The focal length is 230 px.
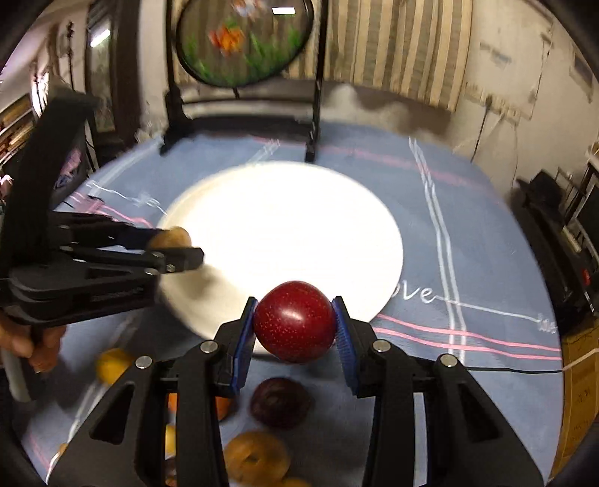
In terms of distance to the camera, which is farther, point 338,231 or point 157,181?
point 157,181

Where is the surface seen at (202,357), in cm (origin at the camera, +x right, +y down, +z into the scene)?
(-3.1, 3.8, 6.6)

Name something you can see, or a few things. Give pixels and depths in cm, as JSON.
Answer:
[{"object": "red fruit", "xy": [296, 322], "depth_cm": 8.7}]

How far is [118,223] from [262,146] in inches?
13.87

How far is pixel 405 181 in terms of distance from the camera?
1.122 feet

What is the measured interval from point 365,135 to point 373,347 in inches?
20.43

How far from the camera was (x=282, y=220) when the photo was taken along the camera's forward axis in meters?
0.270

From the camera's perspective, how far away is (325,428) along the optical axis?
12.6 cm

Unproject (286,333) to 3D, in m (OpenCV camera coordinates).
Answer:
(-0.004, 0.035, 0.086)

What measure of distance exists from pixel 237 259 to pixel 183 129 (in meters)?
0.428

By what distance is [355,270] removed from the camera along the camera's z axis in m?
0.221

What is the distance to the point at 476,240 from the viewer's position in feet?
0.824

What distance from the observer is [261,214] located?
0.273m

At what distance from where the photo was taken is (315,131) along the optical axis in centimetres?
39.1

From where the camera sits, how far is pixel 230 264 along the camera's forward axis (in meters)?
0.224

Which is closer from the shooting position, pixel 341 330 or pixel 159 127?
pixel 341 330

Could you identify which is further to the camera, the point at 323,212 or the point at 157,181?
the point at 157,181

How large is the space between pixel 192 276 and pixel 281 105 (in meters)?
1.024
